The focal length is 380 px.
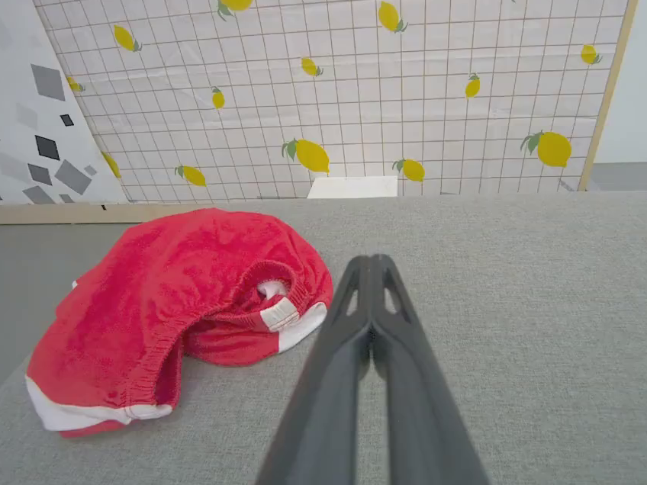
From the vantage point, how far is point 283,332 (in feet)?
0.876

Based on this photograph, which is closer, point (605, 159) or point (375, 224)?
point (375, 224)

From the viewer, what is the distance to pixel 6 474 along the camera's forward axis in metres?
0.240

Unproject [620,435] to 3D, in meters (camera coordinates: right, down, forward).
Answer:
(0.162, 0.106, 0.186)

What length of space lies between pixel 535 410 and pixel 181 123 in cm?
96.8

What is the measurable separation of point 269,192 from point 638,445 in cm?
92.6

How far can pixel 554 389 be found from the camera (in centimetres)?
21.2

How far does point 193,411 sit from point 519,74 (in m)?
0.853

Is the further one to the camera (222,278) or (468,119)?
(468,119)

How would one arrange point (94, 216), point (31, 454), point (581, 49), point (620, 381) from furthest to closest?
1. point (94, 216)
2. point (581, 49)
3. point (31, 454)
4. point (620, 381)

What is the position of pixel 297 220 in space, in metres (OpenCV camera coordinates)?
(-0.028, -0.026, 0.425)

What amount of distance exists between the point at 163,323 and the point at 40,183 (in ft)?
3.867

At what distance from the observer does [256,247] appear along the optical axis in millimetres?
309

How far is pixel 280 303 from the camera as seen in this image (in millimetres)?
249

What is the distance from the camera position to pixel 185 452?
22.6cm

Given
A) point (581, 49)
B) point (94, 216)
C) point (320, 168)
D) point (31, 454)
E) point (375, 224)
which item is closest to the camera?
point (31, 454)

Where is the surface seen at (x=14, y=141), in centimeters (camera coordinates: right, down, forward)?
(-84.5, -27.8, 106.4)

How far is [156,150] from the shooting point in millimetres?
1012

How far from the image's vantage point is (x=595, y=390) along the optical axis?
20.7 cm

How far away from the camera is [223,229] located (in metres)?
0.311

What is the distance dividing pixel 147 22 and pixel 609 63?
3.222 feet

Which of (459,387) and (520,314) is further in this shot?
(520,314)

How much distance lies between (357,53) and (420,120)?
20.3 centimetres
